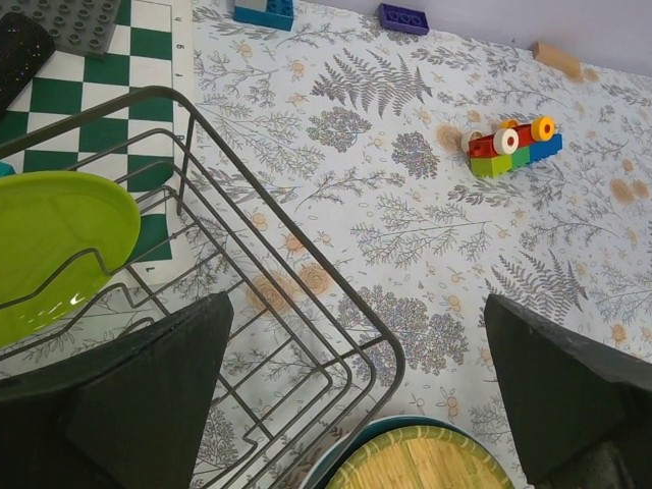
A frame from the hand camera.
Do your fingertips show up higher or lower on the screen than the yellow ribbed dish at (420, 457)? Higher
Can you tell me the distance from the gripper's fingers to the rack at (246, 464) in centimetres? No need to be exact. 22 centimeters
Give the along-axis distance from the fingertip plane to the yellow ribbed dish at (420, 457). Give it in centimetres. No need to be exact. 1 centimeter
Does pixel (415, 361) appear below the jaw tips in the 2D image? Yes
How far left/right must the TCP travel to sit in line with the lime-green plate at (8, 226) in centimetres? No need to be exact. Left 18 centimeters
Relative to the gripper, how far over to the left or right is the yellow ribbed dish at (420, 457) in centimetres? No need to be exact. Right 5 centimeters
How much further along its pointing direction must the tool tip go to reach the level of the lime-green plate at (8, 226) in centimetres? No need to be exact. 7 centimeters
